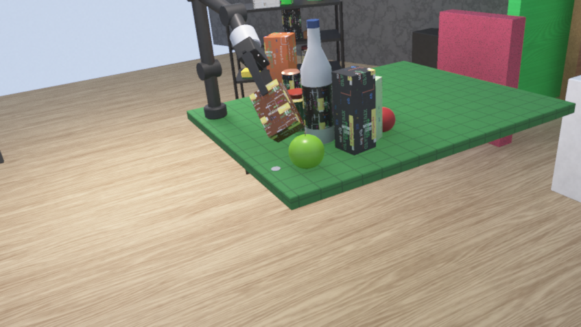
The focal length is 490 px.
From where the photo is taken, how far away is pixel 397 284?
5.906 ft

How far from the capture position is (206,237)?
2198mm

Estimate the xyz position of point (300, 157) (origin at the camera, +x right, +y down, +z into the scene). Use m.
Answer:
(0.022, -0.014, 1.068)

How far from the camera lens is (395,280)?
1.821 m

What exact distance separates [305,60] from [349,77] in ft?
0.467

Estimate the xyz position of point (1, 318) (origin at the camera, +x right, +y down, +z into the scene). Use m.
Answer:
(-1.078, 0.580, 1.812)

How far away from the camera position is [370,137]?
3.824 ft

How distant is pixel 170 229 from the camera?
2.291 m

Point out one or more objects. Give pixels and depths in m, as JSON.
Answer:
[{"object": "bottle", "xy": [317, 87], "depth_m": 1.169}, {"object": "box", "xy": [354, 109], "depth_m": 1.106}]

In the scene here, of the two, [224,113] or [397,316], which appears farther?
[397,316]

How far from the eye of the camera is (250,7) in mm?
2471

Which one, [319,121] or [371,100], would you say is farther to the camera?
[319,121]

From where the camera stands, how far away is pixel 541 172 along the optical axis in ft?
8.154

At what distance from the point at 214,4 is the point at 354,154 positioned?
0.563m

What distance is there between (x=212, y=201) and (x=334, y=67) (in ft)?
3.196

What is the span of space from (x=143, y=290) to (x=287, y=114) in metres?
1.121

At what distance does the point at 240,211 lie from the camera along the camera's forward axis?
94.08 inches
